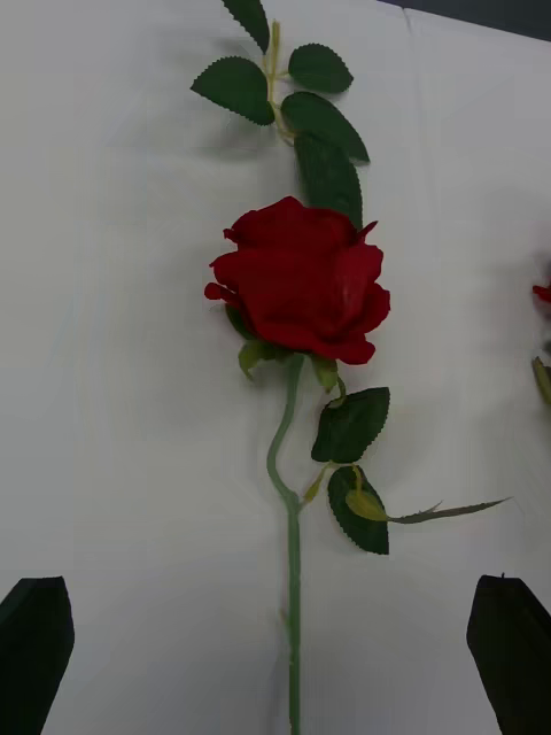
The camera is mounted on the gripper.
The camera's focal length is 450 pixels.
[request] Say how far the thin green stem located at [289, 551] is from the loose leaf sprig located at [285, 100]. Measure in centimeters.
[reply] 24.7 cm
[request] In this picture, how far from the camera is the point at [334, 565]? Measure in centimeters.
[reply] 23.9 cm.
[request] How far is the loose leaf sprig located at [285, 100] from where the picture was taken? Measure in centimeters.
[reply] Approximately 25.2 cm.
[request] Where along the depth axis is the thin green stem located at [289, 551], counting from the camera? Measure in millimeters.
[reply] I'd say 232 mm.
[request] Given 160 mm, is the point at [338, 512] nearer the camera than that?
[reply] No.
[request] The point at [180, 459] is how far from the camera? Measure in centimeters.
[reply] 22.0 cm.
